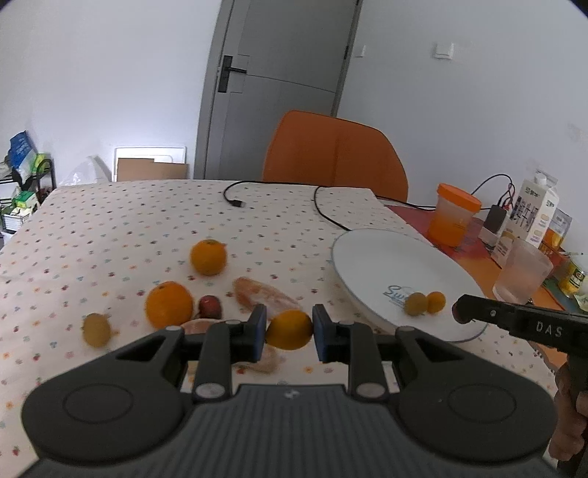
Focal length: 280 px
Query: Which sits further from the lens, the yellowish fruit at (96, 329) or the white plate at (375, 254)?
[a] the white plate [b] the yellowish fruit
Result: a
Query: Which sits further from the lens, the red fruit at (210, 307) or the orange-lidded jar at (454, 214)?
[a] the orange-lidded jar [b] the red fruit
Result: a
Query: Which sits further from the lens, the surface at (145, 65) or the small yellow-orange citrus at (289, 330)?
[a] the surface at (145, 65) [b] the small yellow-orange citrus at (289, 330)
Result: a
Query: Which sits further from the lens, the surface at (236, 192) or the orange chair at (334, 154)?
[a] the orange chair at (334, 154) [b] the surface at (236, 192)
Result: a
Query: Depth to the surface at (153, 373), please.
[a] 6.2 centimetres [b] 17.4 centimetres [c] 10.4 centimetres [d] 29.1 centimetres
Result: a
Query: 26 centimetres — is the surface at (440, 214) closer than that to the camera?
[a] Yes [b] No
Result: b
